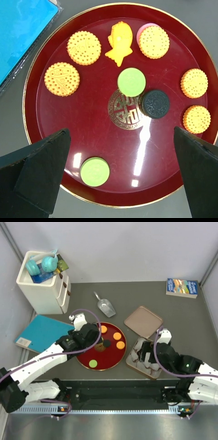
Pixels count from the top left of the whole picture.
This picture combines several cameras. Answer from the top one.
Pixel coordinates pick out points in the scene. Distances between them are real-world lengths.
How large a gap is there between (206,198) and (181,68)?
0.241 m

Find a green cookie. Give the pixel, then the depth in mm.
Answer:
[95,171], 271 mm

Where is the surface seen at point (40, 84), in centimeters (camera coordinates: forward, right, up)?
(25.6, -9.6, 3.5)

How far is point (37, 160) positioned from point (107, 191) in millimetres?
222

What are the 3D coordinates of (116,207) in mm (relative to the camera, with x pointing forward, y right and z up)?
(264, 11, -147)

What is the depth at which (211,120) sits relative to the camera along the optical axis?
0.288 m

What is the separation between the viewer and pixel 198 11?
0.290 metres

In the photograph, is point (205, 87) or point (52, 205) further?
point (205, 87)

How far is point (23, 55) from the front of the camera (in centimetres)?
24.6

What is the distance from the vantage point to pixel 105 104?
0.275 metres

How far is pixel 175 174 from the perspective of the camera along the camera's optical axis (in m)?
0.294

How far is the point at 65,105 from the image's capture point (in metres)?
0.267

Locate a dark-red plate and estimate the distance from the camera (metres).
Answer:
(86, 136), 0.274 metres

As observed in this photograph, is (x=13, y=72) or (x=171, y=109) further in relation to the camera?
(x=171, y=109)

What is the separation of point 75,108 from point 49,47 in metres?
0.090

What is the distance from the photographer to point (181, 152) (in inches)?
4.75

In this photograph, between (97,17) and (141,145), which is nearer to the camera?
(97,17)

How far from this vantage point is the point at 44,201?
0.321ft

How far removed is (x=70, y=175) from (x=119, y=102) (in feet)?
0.440
